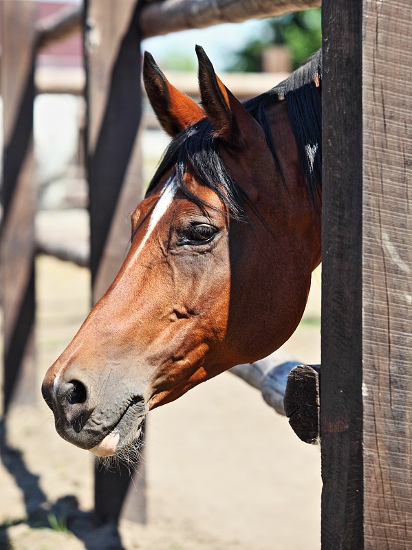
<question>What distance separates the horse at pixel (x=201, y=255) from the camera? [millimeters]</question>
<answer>Around 1506 millimeters</answer>
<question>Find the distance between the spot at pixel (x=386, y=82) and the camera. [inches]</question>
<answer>Around 46.8 inches</answer>
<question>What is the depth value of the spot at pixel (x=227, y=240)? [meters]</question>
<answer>Around 1.513 meters</answer>
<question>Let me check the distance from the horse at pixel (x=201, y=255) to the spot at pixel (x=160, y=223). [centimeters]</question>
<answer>Around 8.3 centimeters</answer>
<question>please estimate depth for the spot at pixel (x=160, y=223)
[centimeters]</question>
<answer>Around 151.5 centimeters</answer>
